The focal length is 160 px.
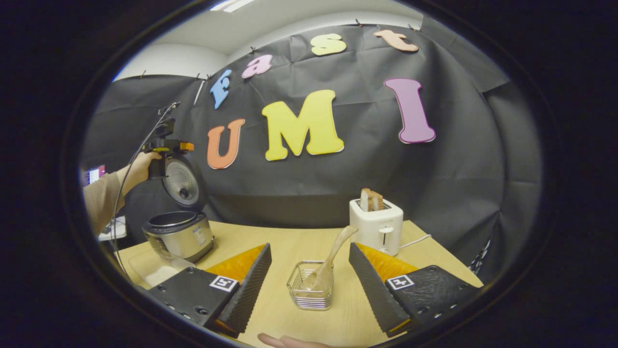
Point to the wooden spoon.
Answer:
(330, 258)

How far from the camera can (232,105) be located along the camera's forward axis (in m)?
0.748

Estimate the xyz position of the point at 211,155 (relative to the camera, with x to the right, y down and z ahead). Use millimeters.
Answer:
(-573, -225, 820)

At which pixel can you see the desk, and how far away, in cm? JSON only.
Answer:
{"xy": [290, 241], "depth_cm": 56.1}

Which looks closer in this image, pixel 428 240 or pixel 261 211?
pixel 428 240

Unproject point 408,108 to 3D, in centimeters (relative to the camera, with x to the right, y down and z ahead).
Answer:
(38.9, -34.9, 44.7)

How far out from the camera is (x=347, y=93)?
529 millimetres

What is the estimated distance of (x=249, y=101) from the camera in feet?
2.305

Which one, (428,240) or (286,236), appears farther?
(286,236)

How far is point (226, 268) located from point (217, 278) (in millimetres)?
23

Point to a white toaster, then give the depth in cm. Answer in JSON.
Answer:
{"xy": [377, 224], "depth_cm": 34.3}

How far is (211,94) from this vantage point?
2.615 feet

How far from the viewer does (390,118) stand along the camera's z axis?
0.488m

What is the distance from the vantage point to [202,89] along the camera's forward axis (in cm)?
81.8

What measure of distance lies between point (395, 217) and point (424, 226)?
350 millimetres

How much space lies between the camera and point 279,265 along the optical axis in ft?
1.311

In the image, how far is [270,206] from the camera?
71.0 cm

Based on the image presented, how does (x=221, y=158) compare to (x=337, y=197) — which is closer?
(x=337, y=197)

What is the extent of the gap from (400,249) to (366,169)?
1.117ft

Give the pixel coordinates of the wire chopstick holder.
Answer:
[309,296]

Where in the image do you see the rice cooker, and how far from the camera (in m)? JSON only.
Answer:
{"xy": [179, 234], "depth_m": 0.329}

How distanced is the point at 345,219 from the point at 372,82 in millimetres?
664
